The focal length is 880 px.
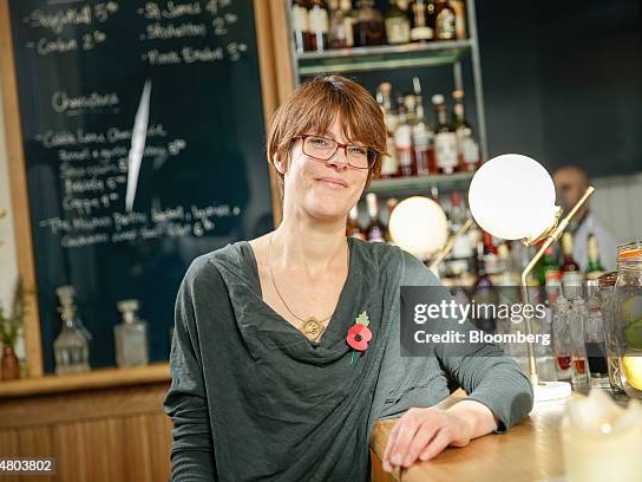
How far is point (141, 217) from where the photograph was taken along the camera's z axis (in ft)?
11.1

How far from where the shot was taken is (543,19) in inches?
159

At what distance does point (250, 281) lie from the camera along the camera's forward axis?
176 centimetres

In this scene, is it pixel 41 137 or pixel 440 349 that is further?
pixel 41 137

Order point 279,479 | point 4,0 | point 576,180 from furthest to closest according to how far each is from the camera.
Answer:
point 576,180
point 4,0
point 279,479

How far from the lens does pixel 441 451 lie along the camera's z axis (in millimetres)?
1296

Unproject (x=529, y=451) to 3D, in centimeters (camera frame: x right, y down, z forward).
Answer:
(29, 30, 124)

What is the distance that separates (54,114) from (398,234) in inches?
64.5

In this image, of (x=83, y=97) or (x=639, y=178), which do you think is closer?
(x=83, y=97)

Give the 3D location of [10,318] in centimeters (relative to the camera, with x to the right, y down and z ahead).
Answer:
(-117, 29, 332)

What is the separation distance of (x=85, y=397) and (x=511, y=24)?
97.3 inches

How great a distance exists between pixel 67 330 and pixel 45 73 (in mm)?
974

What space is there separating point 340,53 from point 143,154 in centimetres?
85

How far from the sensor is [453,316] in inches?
66.8

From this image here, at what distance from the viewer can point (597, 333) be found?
1768 mm

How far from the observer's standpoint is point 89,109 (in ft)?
11.1

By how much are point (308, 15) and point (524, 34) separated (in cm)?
117

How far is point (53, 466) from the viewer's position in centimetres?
305

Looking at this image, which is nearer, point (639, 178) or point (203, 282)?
point (203, 282)

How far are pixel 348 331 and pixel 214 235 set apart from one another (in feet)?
5.75

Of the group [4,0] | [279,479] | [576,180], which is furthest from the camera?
[576,180]

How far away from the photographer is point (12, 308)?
3.33m

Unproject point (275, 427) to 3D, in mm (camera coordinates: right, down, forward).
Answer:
(-87, 354, 1676)
